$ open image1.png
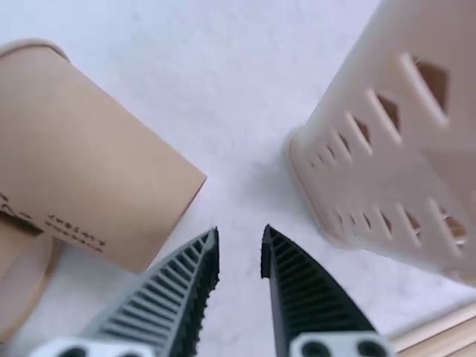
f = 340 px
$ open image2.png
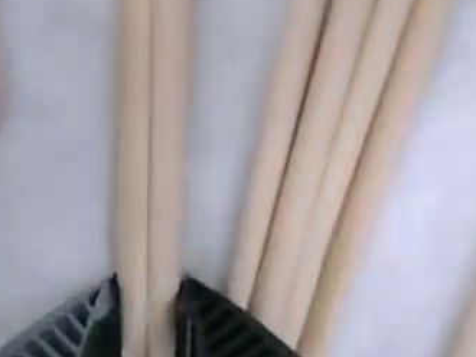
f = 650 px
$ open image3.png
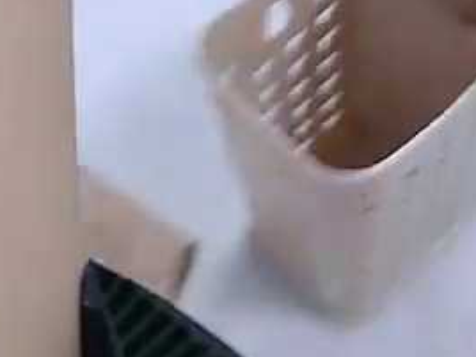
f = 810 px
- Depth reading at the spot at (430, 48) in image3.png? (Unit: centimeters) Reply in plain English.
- The camera sees the spot at (430, 48) in image3.png at a depth of 29.7 cm.
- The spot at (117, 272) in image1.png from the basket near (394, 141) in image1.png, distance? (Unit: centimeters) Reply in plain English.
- The basket near (394, 141) in image1.png lies at a distance from the spot at (117, 272) in image1.png of about 14.7 cm.
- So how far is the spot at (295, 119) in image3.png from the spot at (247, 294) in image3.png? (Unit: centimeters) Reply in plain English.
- The vector from the spot at (295, 119) in image3.png to the spot at (247, 294) in image3.png has a length of 8.3 cm.
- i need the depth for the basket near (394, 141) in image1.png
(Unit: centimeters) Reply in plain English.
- Relative to the camera, the basket near (394, 141) in image1.png sits at a depth of 8.3 cm.
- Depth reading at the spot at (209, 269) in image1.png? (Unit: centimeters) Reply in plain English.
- The depth of the spot at (209, 269) in image1.png is 11.8 cm.
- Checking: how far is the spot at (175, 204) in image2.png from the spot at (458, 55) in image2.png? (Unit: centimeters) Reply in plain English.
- The segment joining the spot at (175, 204) in image2.png and the spot at (458, 55) in image2.png has a length of 4.9 cm.
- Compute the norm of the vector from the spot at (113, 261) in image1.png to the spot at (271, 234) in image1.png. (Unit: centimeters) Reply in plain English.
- The straight-line distance between the spot at (113, 261) in image1.png and the spot at (271, 234) in image1.png is 6.2 cm.
